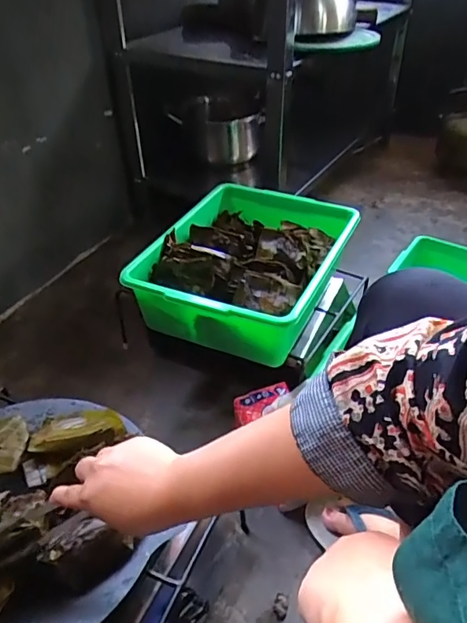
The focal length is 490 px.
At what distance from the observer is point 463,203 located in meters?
1.584

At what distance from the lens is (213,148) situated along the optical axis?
142.5cm

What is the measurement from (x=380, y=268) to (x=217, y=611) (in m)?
0.937

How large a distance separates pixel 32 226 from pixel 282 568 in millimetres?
956

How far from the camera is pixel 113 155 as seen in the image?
4.358ft

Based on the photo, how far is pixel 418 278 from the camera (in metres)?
0.520

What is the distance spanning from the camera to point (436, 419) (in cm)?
31.8

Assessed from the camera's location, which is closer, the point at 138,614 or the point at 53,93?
the point at 138,614

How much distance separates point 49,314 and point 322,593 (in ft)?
3.387

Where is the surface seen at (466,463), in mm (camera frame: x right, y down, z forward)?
(155, 101, 322)

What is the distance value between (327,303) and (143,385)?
433mm

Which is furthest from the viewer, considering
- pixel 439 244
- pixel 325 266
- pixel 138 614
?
pixel 439 244

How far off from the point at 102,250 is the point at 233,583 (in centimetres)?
96.6

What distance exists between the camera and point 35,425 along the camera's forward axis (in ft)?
2.366

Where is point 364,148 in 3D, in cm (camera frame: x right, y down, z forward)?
(50.7, -62.9, 192.5)

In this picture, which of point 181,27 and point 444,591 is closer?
point 444,591

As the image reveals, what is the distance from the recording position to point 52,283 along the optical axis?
1.243 metres

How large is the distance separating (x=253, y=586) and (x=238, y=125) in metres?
1.156

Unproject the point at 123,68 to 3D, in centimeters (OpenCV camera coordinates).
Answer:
(-27.1, -59.8, 123.9)

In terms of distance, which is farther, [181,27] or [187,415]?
[181,27]

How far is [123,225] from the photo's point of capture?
1414mm

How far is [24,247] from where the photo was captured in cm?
120.7

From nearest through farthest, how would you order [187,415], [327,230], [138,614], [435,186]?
1. [138,614]
2. [187,415]
3. [327,230]
4. [435,186]
